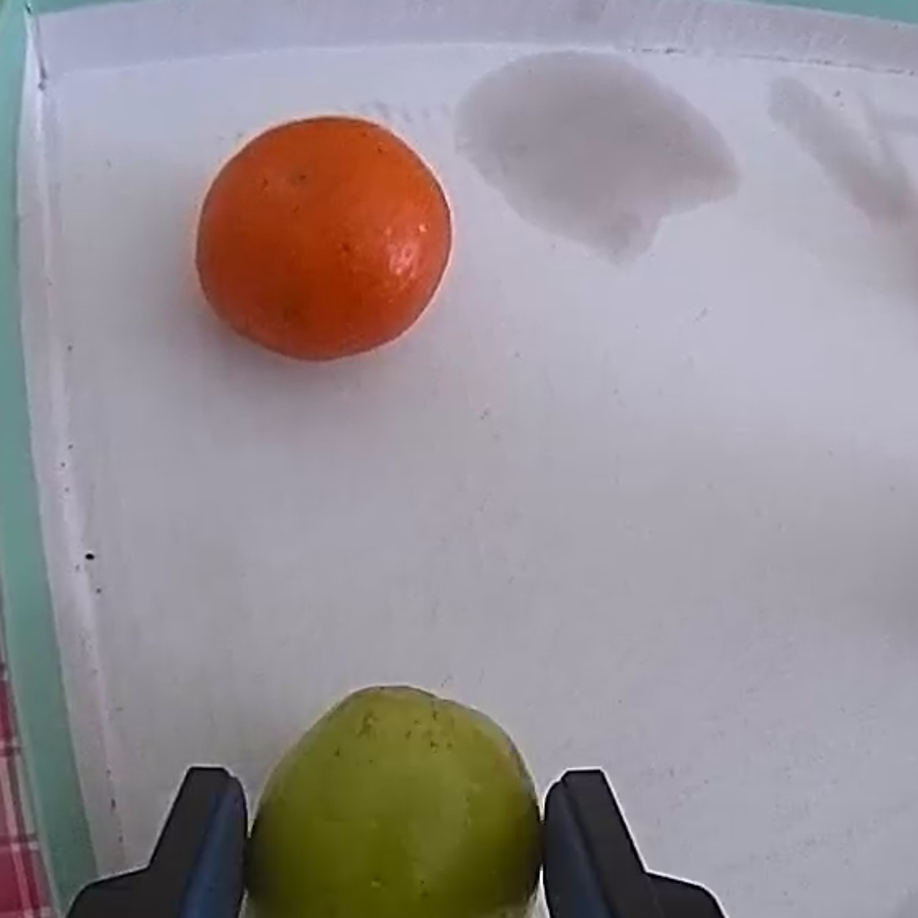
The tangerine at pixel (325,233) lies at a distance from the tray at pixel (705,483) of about 8.1 cm.
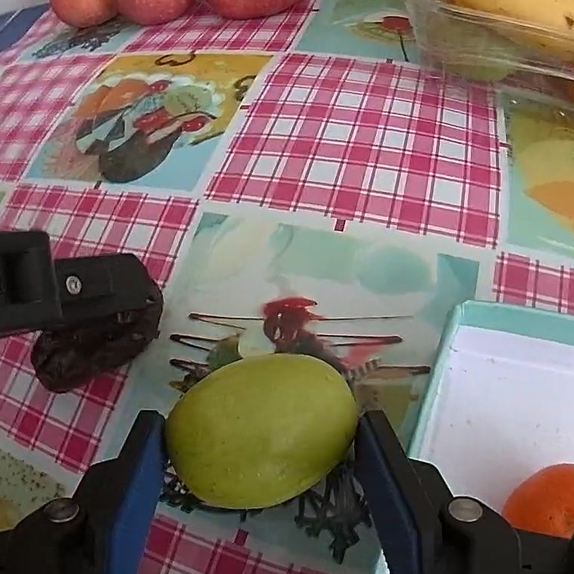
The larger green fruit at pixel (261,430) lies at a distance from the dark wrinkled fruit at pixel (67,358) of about 8.5 cm.
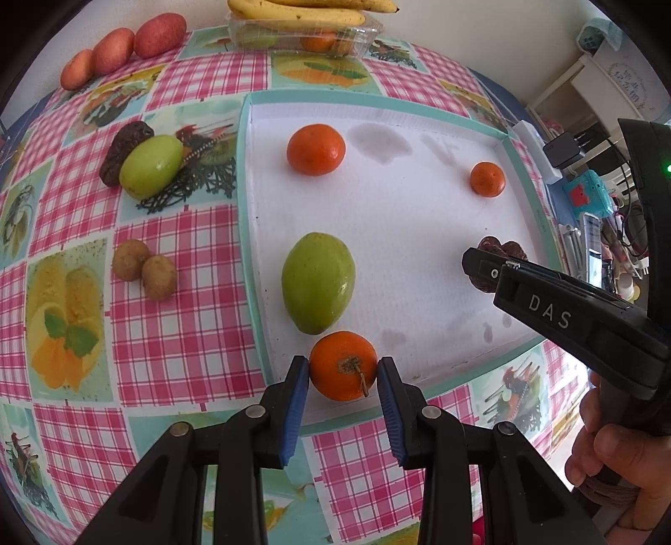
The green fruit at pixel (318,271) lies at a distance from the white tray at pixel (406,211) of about 10.1 cm.
